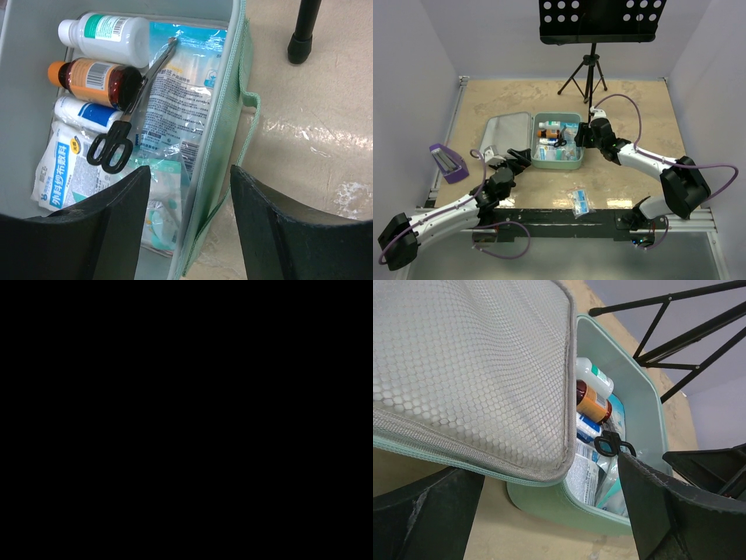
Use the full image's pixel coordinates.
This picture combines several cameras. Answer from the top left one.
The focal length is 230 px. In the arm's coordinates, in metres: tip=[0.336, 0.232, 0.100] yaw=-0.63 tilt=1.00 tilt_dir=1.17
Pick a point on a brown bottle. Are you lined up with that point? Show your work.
Brown bottle: at (96, 79)
Where the gripper would land, going straight down: (188, 171)
Gap right in the image ≈ -0.102 m
Gap up in the image ≈ 0.083 m
Image right, in the arm's axes = (cos(yaw), sin(yaw)) = (cos(-0.63), sin(-0.63)) = (0.808, -0.589)
Image up, in the arm's axes = (-sin(yaw), cos(yaw)) = (0.589, 0.808)
Move = gap right * image right + gap up * image up = -0.102 * (0.808, -0.589) + 0.083 * (0.589, 0.808) = (-0.034, 0.127) m
New position = tip + move = (0.336, 0.232) + (-0.034, 0.127) = (0.302, 0.359) m
Distance to move = sqrt((-0.034)^2 + 0.127^2) = 0.131 m
Lined up (within 0.02 m)? 0.131 >= 0.02, so no
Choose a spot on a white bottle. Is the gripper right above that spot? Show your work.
White bottle: at (108, 32)
Where the gripper would land, going straight down: (188, 171)
Gap right in the image ≈ -0.087 m
Gap up in the image ≈ 0.125 m
Image right, in the arm's axes = (cos(yaw), sin(yaw)) = (cos(-0.63), sin(-0.63)) = (0.808, -0.589)
Image up, in the arm's axes = (-sin(yaw), cos(yaw)) = (0.589, 0.808)
Move = gap right * image right + gap up * image up = -0.087 * (0.808, -0.589) + 0.125 * (0.589, 0.808) = (0.003, 0.152) m
New position = tip + move = (0.336, 0.232) + (0.003, 0.152) = (0.339, 0.384) m
Distance to move = sqrt(0.003^2 + 0.152^2) = 0.152 m
Lined up (within 0.02 m)? 0.152 >= 0.02, so no
